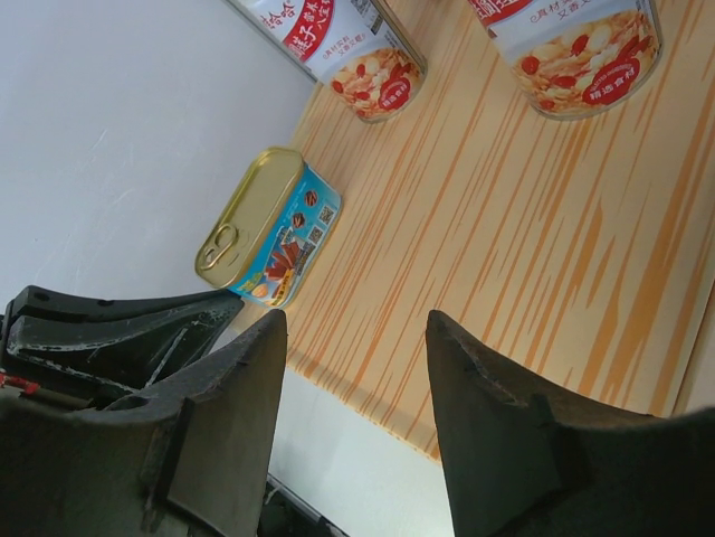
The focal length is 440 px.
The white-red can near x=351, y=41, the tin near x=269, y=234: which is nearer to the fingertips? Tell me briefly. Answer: The tin.
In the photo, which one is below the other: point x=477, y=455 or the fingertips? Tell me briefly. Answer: Point x=477, y=455 appears below the fingertips in the photo.
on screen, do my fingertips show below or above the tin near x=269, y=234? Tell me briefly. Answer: The fingertips appear below the tin near x=269, y=234 in the 2D image.
